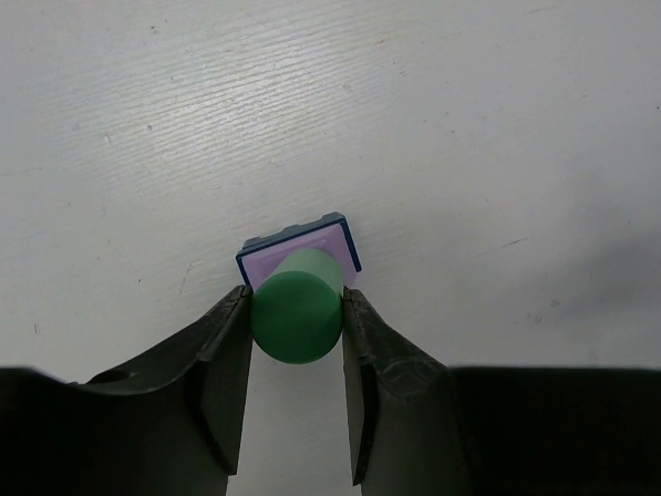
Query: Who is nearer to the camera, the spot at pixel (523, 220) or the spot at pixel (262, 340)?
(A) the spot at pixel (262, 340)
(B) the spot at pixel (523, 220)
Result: (A)
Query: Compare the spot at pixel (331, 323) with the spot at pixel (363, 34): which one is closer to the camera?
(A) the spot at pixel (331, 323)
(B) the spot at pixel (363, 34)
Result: (A)
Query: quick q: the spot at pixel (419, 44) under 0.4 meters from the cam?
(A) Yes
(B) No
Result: (A)
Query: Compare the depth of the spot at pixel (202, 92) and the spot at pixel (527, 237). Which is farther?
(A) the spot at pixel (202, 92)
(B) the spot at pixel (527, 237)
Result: (B)
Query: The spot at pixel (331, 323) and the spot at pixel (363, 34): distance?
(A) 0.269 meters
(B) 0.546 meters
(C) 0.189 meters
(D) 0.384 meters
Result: (C)
